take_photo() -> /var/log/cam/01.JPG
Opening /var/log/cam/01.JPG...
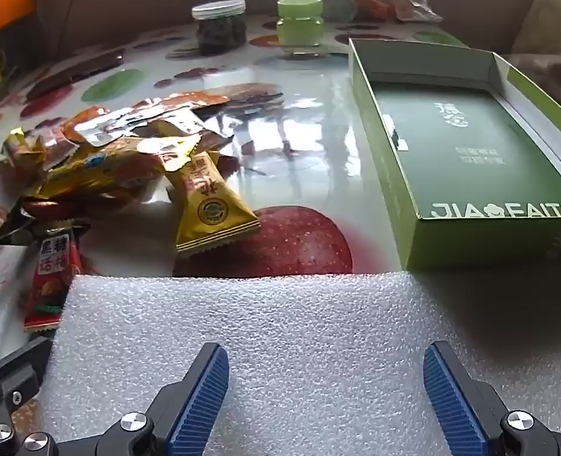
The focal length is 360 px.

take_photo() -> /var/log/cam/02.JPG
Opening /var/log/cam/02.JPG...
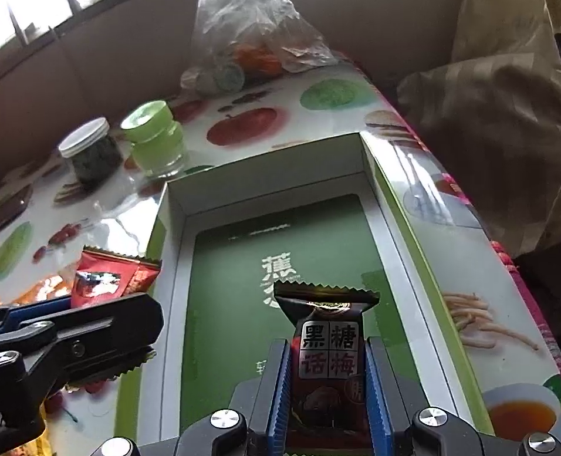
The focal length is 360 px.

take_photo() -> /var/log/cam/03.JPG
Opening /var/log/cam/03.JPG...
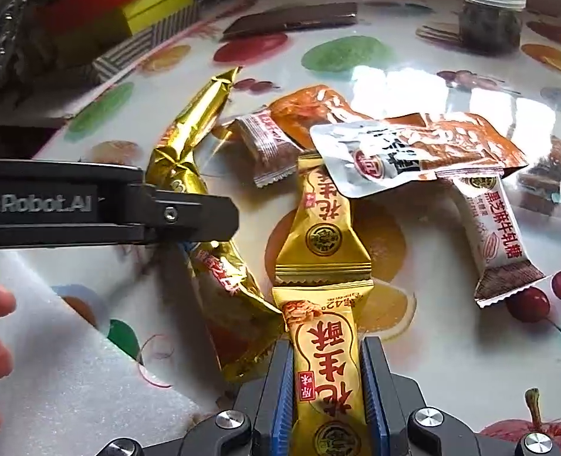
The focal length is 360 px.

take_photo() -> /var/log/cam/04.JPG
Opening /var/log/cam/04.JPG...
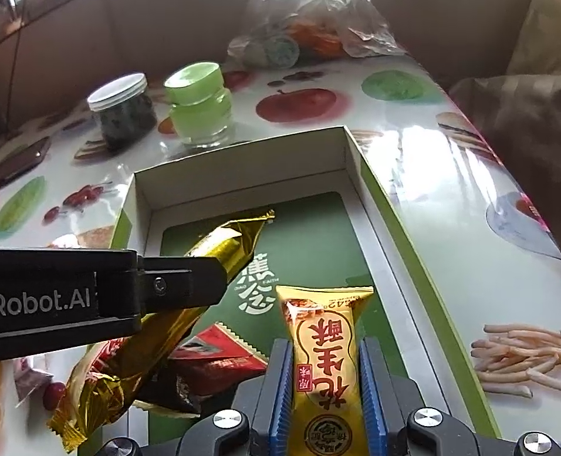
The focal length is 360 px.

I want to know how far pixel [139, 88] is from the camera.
approx. 347 millimeters

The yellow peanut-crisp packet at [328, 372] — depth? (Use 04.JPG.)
approx. 108 millimeters

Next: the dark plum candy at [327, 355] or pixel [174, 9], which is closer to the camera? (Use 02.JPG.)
the dark plum candy at [327, 355]

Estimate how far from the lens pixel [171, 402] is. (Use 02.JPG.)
approx. 169 millimeters

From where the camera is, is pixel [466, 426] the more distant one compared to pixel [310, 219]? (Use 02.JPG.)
no

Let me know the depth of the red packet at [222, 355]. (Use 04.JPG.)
approx. 152 millimeters

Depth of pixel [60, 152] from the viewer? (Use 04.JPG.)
approx. 410 millimeters

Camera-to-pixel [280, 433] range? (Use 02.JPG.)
approx. 80 millimeters

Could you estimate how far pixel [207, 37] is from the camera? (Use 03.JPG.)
approx. 436 millimeters

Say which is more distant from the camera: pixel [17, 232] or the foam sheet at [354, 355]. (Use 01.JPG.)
pixel [17, 232]

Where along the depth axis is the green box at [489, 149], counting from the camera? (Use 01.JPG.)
approx. 214 millimeters

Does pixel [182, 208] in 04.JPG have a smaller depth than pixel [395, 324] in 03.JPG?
no

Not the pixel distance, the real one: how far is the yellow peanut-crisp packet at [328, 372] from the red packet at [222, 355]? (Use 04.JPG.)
approx. 61 millimeters

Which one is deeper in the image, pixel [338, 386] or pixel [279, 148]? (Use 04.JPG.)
pixel [279, 148]

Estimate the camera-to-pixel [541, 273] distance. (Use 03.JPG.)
approx. 117 millimeters

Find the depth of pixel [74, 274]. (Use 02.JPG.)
approx. 282 millimeters

